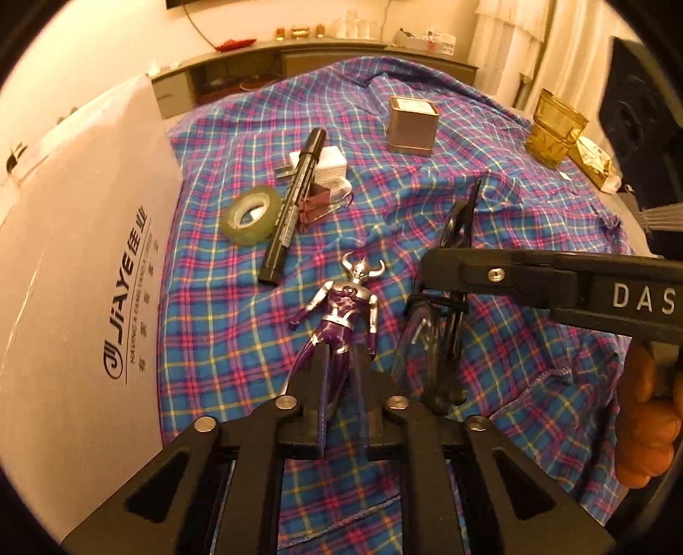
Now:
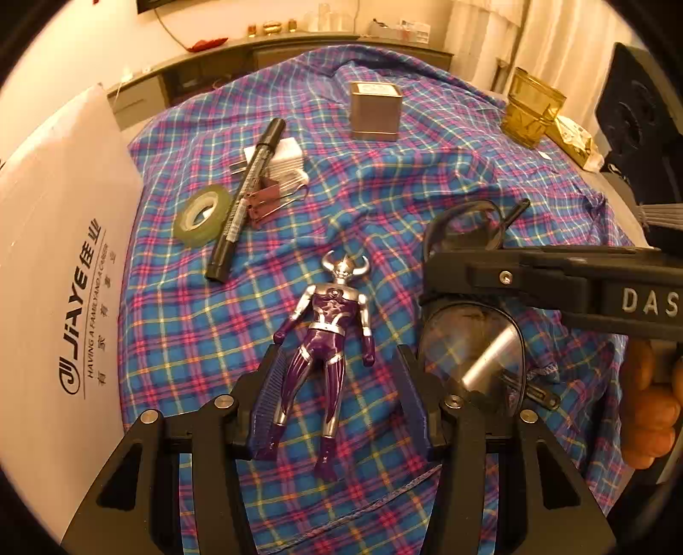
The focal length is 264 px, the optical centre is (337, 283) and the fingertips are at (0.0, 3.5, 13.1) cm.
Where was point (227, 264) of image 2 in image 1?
[280, 268]
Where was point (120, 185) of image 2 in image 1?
[163, 175]
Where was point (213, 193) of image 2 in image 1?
[262, 194]
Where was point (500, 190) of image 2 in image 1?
[521, 210]
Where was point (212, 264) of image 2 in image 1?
[265, 267]
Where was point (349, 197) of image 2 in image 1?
[389, 208]
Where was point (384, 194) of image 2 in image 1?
[417, 209]
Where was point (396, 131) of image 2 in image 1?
[431, 147]
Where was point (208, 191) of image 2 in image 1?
[257, 192]
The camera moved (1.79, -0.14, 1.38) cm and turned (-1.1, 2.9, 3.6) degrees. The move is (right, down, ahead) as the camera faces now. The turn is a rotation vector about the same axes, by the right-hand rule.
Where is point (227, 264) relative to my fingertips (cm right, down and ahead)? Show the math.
Match in image 1: (280, 268)
Lens distortion: too large to triangulate
Depth by eye: about 14.3 cm
Right of the camera: about -6.4 cm
Down from the camera: about -1.1 cm
Offset = (right, down, depth) - fingertips = (-6.4, -1.1, 14.3) - (0.0, 3.5, 13.1) = (-6.4, -4.6, 1.2) cm
Between the fingers? no
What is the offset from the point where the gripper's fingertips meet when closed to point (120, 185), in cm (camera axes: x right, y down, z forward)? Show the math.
Match in image 1: (163, 175)
Lens distortion: too large to triangulate
Depth by eye: about 14.5 cm
Right of the camera: about -17.3 cm
Down from the camera: about -7.8 cm
Offset = (right, down, depth) - fingertips = (-17.3, -7.8, 14.5) - (0.0, 3.5, 13.1) = (-17.3, -11.3, 1.4) cm
Between the fingers? no
